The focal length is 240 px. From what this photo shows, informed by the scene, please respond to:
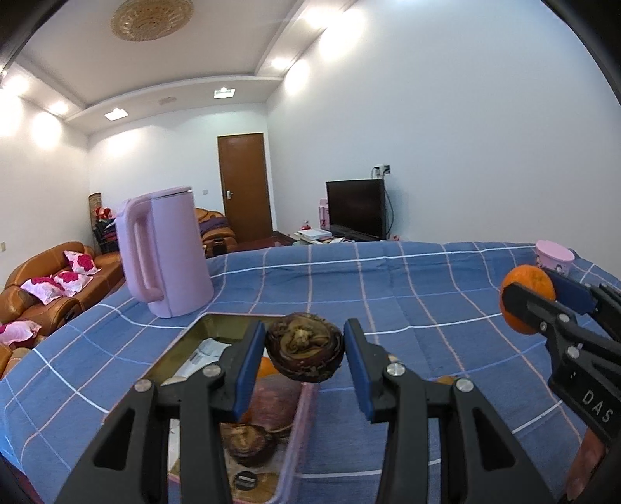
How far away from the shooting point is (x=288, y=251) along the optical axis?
0.47 m

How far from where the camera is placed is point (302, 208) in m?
3.25

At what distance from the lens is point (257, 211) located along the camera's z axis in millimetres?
4359

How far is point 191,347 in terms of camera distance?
246mm

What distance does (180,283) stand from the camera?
0.36m

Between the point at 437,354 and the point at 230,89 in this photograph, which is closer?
the point at 437,354

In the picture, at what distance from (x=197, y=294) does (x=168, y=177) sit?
4107 mm

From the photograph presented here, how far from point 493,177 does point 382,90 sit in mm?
1067

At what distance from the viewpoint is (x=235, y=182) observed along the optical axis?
159.54 inches

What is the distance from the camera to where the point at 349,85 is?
1.67 meters

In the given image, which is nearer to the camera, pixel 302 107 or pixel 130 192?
pixel 302 107

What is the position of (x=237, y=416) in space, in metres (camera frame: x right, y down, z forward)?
(-0.021, 0.049, 0.063)

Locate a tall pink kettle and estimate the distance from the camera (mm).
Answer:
(163,252), 333 mm

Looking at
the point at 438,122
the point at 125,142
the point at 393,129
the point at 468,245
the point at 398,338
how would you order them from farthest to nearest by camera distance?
the point at 125,142, the point at 393,129, the point at 438,122, the point at 468,245, the point at 398,338

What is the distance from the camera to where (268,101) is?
12.126 ft

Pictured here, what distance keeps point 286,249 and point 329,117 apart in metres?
2.24

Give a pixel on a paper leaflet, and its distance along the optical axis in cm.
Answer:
(205, 349), 26.7 cm

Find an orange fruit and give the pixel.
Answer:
(265,366)

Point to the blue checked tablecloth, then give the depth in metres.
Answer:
[388, 287], 0.390 metres

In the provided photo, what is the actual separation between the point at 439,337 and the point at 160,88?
4.04 meters

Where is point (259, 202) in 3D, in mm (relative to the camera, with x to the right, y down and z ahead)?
(-838, -1180, 4341)

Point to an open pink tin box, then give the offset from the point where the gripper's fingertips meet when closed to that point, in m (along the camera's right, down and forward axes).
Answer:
(300,418), offset (-0.002, 0.065, 0.001)
